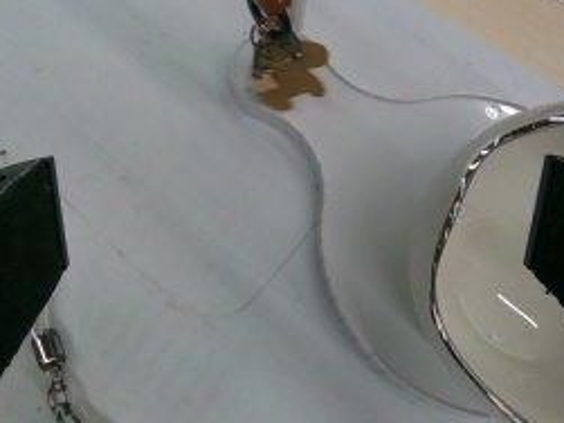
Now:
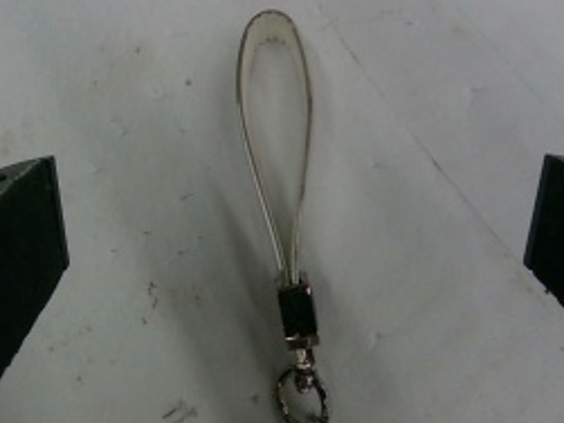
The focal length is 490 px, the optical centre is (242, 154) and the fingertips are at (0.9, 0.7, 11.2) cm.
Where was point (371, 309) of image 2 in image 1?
[95, 337]
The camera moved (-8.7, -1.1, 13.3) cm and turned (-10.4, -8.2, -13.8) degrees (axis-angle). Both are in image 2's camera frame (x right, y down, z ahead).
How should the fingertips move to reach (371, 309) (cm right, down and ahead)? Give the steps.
In image 1: (95, 337)
Lens distortion: small
Corrected for the turn = (95, 337) rotated by (10.4, 8.2, 13.8) degrees = (147, 209)
Disparity in x = 147 - 371 = -224 px
Pixels from centre = 147 - 242 = -95 px
Depth = (focal length * move right - pixels from centre * move ahead) / disparity = (490 * (-8.7) - (-95) * 13.3) / (-224) = (-4263 - (-1263.5)) / (-224) = -2999.5 / (-224) = 13.4 cm
Right of the camera = (x - centre x) * depth / focal length = (371 - 242) * 13.4 / 490 = 3.5 cm
Down from the camera = (y - centre y) * depth / focal length = (309 - 154) * 13.4 / 490 = 4.2 cm
From the fingertips = (right, down, depth) - fingertips = (3.5, 4.2, 13.4) - (0.9, 0.7, 11.2) = (2.6, 3.5, 2.2) cm
Between the fingers? no
